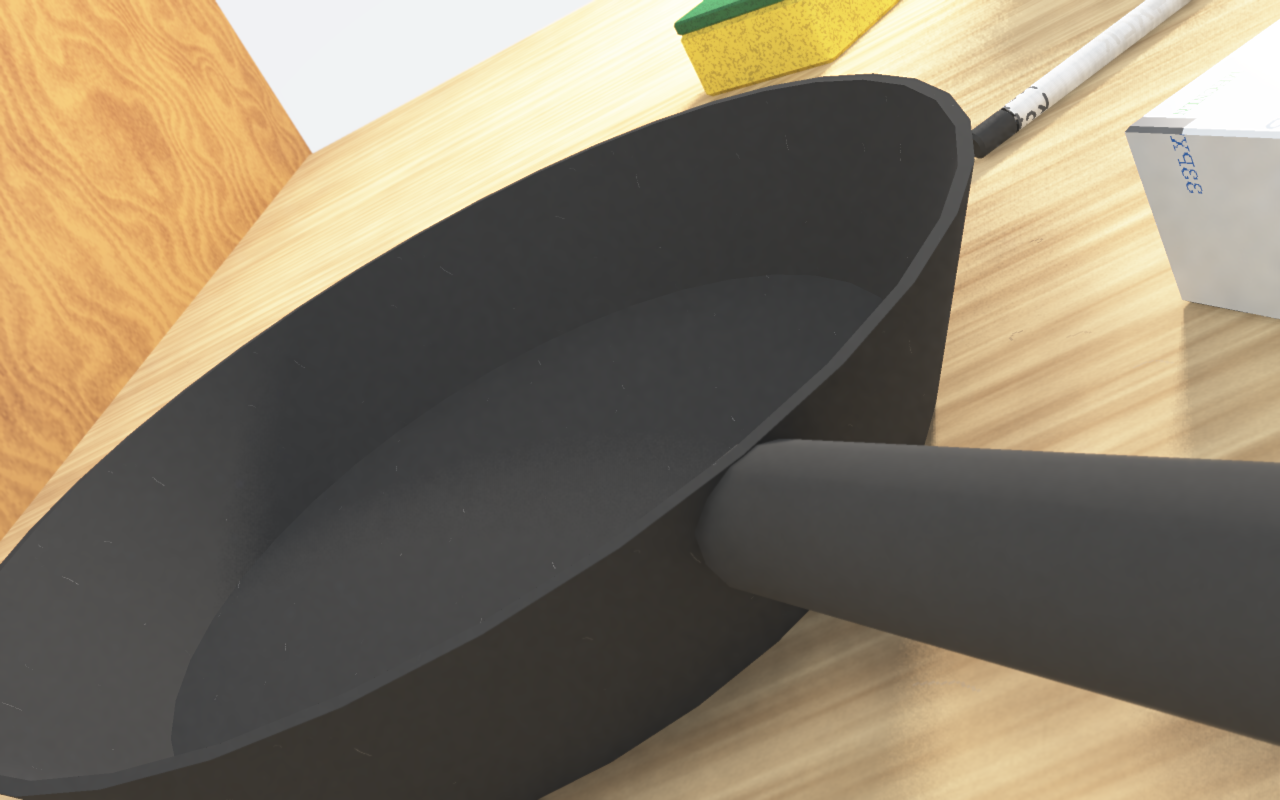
How much farther from the viewer is the pan near (x=564, y=435) than the spot at pixel (x=1036, y=694)? -> Roughly 0.138 m farther from the camera.
How much farther from the viewer is the spot at pixel (x=489, y=188) than the spot at pixel (x=1097, y=503)? -> Roughly 0.504 m farther from the camera.
How much farther from the viewer is the spot at pixel (x=60, y=222) than the spot at pixel (x=419, y=497)? -> Roughly 0.325 m farther from the camera.
what is distance of the spot at pixel (x=678, y=235) to the camera -> The depth is 0.353 m.
What depth does the camera see the spot at pixel (x=389, y=241) at? -> It's 0.618 m away.
dist the pan near (x=564, y=435) to the spot at pixel (x=489, y=188)? -> Best guess: 0.327 m.
